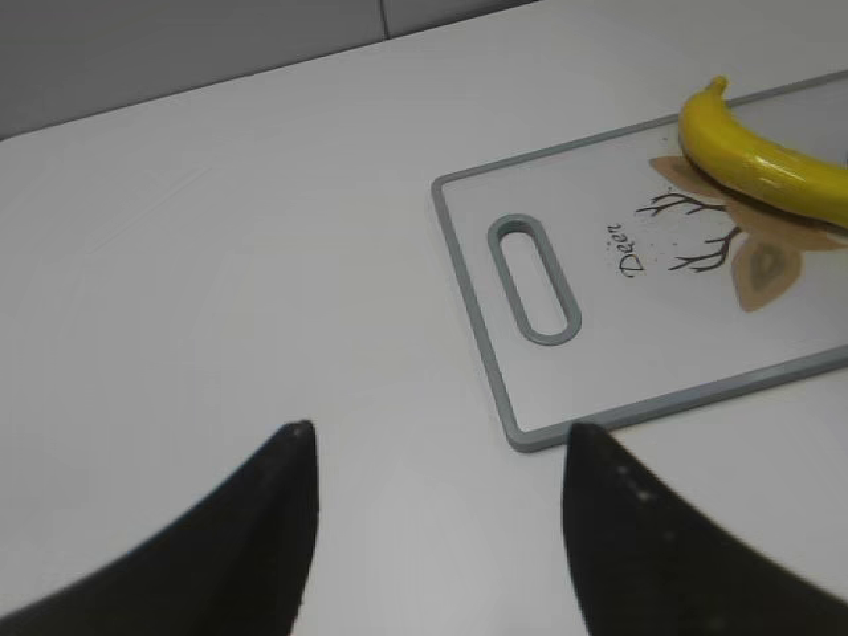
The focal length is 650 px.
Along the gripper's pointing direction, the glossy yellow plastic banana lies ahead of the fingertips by 30.4 cm.
